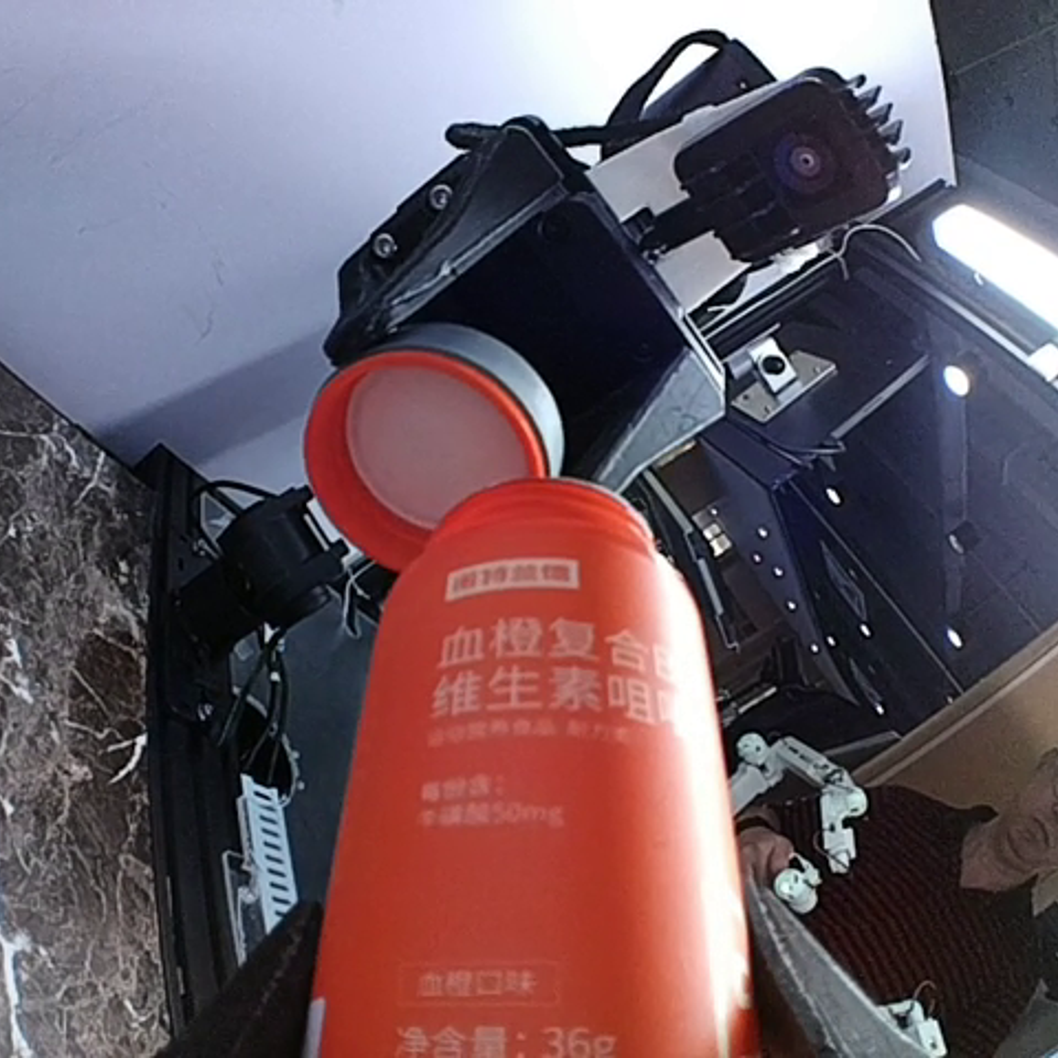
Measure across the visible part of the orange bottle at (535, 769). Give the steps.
Actual span ~ 4.6 cm
Edges: (353, 769), (721, 769)
Apparent span = 721 - 353 = 368 px
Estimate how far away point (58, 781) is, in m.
0.36
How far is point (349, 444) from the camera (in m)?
0.15
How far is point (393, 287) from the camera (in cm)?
13.9
